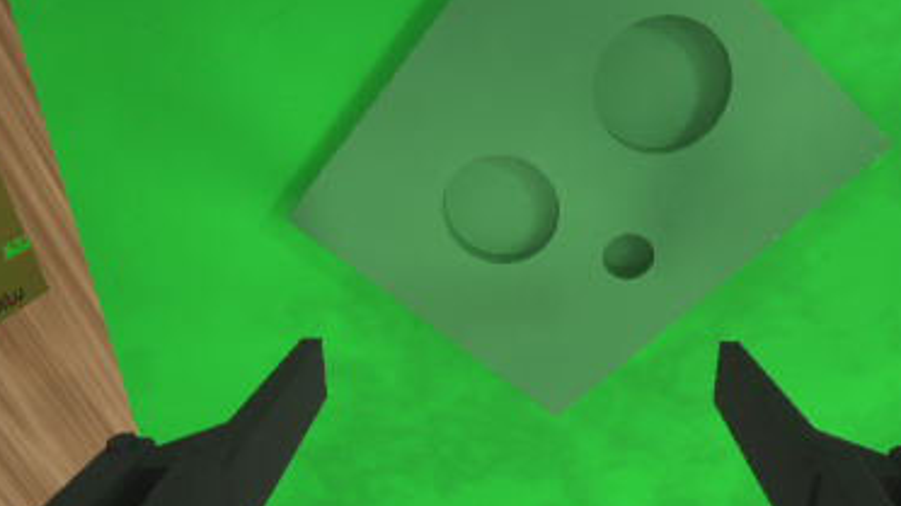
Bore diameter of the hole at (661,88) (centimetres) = 4 cm
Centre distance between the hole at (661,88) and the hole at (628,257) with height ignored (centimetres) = 5 cm
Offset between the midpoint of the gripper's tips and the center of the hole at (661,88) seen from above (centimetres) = 7 cm
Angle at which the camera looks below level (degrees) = 61 degrees
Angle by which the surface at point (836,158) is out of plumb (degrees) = 90 degrees
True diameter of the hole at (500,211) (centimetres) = 4 cm
